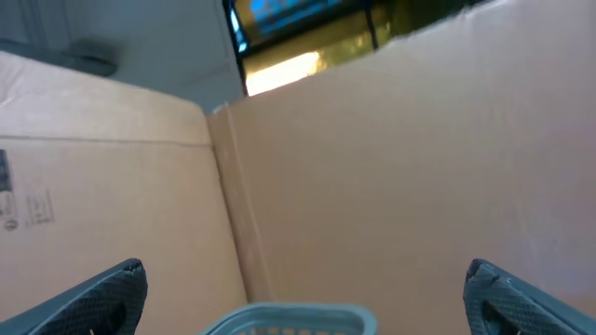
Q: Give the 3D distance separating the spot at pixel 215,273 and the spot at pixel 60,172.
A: From the spot at pixel 215,273 to the spot at pixel 60,172 it is 49.0 centimetres.
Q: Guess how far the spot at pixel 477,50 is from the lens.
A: The spot at pixel 477,50 lies at roughly 63.7 centimetres from the camera.
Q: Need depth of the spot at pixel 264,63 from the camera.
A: The range from the camera to the spot at pixel 264,63 is 279.4 centimetres.
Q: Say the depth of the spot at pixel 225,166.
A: Along the camera's viewing axis, the spot at pixel 225,166 is 96.8 centimetres out.
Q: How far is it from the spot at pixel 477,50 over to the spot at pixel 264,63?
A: A string stretched from the spot at pixel 477,50 to the spot at pixel 264,63 would measure 237.7 centimetres.
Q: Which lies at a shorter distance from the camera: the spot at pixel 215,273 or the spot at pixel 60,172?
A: Between the spot at pixel 215,273 and the spot at pixel 60,172, the one that comes first in depth is the spot at pixel 60,172.
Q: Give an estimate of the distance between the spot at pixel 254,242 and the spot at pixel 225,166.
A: The spot at pixel 254,242 and the spot at pixel 225,166 are 25.8 centimetres apart.
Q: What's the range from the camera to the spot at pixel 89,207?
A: The spot at pixel 89,207 appears at a camera distance of 57.0 centimetres.
